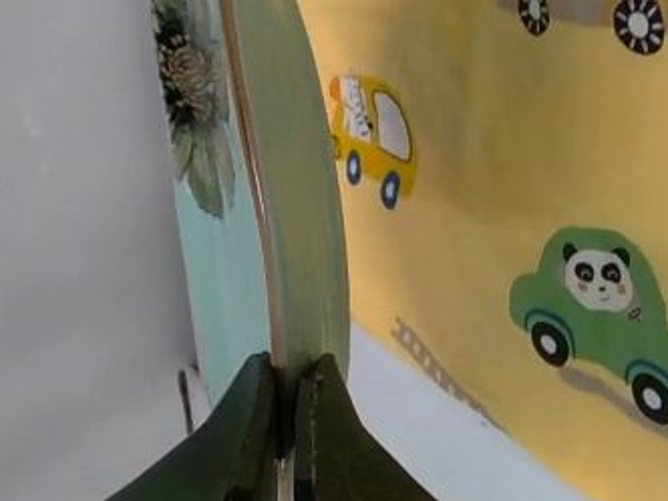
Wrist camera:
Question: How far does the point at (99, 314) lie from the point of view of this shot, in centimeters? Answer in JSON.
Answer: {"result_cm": 79.7}

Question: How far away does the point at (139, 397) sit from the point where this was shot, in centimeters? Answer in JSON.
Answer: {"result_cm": 85.4}

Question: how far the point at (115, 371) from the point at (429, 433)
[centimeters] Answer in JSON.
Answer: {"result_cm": 50.0}

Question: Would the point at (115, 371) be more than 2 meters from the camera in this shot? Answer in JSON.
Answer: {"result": false}

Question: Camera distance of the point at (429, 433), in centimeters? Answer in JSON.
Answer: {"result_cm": 41.6}

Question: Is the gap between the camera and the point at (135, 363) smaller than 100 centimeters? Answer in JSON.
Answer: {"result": true}

